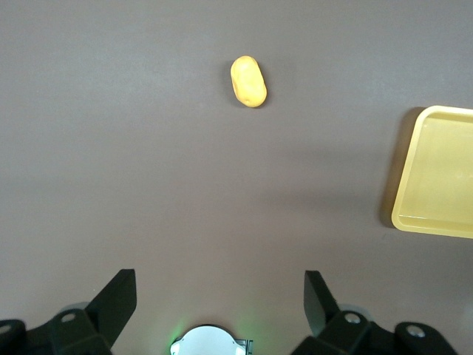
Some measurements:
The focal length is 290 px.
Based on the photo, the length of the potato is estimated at 94 millimetres.
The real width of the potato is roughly 58 millimetres.
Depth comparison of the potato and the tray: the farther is the tray.
